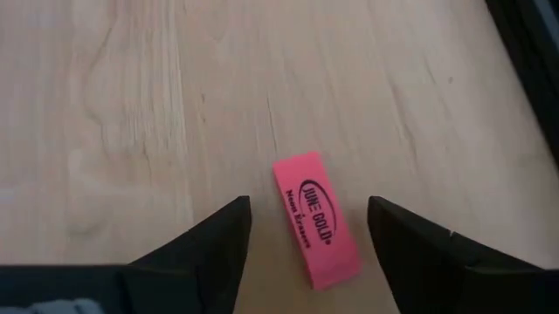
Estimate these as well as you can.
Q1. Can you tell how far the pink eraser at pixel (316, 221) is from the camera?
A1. 10.5cm

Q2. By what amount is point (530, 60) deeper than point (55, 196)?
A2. 2.6cm

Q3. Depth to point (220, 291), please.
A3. 7.2cm

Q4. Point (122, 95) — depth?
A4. 11.9cm

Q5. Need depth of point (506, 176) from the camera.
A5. 12.2cm

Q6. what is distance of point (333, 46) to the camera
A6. 13.3cm

